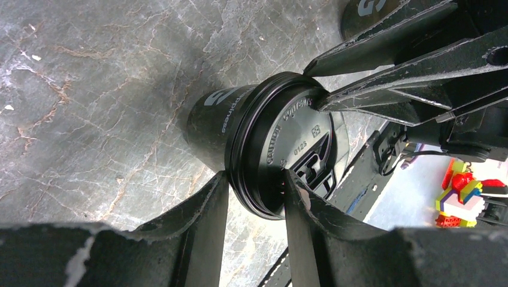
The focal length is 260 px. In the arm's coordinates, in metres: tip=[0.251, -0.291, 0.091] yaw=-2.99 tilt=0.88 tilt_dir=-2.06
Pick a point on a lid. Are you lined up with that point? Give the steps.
Lid: pixel (281, 137)
Going straight down, the gripper lands at: (254, 176)
Gap right in the picture ≈ 0.005 m
Gap up in the picture ≈ 0.025 m
Picture right, in the arm's axes = (cos(yaw), sin(yaw)) = (cos(-2.99), sin(-2.99)) = (-0.989, -0.151)
Picture up, in the arm's axes = (-sin(yaw), cos(yaw)) = (0.151, -0.989)
Move = gap right · picture right + gap up · picture up = 0.005 · (-0.989, -0.151) + 0.025 · (0.151, -0.989) = (-0.001, -0.025) m
New position = tip + move = (0.251, -0.291) + (-0.001, -0.025) = (0.250, -0.316) m
Distance to move = √((-0.001)² + (-0.025)²) = 0.025 m
Lined up (within 0.02 m)? 0.025 ≥ 0.02, so no
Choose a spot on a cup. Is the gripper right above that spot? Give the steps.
Cup: pixel (209, 119)
Going straight down, the gripper lands at: (254, 176)
Gap right in the picture ≈ -0.010 m
Gap up in the picture ≈ 0.030 m
Picture right, in the arm's axes = (cos(yaw), sin(yaw)) = (cos(-2.99), sin(-2.99)) = (-0.989, -0.151)
Picture up, in the arm's axes = (-sin(yaw), cos(yaw)) = (0.151, -0.989)
Move = gap right · picture right + gap up · picture up = -0.010 · (-0.989, -0.151) + 0.030 · (0.151, -0.989) = (0.014, -0.028) m
New position = tip + move = (0.251, -0.291) + (0.014, -0.028) = (0.265, -0.319) m
Distance to move = √(0.014² + (-0.028)²) = 0.031 m
Lined up (within 0.02 m)? 0.031 ≥ 0.02, so no
